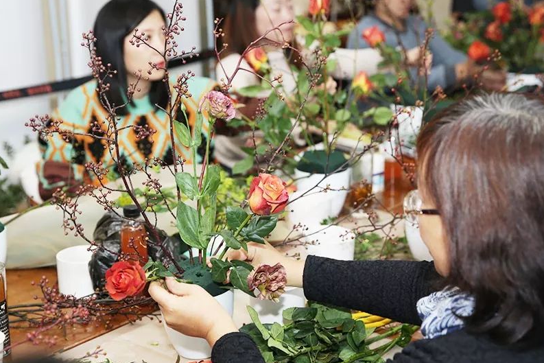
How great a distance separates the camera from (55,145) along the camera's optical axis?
2.37 metres

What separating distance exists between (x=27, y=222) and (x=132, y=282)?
2.09 ft

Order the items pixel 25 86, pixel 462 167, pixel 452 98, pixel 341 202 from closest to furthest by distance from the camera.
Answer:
pixel 462 167
pixel 341 202
pixel 452 98
pixel 25 86

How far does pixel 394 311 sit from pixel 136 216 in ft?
1.76

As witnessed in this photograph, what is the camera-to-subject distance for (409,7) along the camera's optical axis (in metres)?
3.33

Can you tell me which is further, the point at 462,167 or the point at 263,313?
the point at 263,313

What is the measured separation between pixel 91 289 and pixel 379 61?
1846 mm

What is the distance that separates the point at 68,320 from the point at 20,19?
2.55 meters

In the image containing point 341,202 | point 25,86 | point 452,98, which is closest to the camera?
point 341,202

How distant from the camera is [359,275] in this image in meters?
1.32

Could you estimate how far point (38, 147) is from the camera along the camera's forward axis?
2585 mm

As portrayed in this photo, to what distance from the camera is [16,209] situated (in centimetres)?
239

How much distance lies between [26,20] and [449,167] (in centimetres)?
288

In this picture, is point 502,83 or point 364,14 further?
point 364,14

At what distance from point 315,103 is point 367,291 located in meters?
0.77

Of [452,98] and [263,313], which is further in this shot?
[452,98]

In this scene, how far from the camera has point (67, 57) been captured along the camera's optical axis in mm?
3460

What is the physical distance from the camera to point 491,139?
89 centimetres

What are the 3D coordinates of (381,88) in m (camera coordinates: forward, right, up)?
(2.21, 0.32, 0.27)

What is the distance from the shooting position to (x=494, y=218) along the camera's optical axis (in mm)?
875

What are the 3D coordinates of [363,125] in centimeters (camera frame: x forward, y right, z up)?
(241, 29, 18)

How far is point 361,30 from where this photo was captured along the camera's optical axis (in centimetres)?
332

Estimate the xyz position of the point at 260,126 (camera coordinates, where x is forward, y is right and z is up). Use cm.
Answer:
(175, -3, 13)
